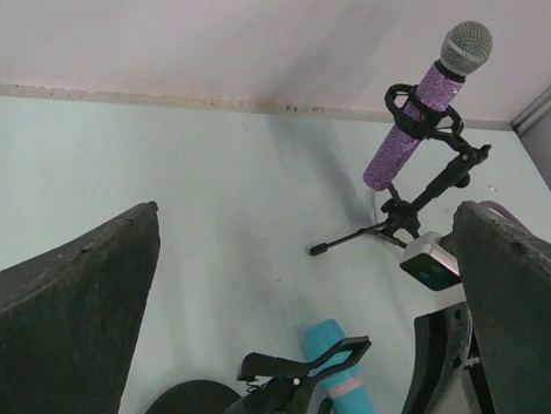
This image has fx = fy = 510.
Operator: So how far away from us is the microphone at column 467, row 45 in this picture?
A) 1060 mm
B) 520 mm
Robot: B)
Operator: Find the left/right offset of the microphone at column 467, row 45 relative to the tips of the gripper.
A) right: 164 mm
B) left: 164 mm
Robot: A)
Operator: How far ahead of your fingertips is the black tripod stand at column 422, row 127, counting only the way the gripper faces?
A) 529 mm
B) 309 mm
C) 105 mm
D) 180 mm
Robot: B)
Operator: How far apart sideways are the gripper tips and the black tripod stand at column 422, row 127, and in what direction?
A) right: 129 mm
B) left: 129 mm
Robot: A)
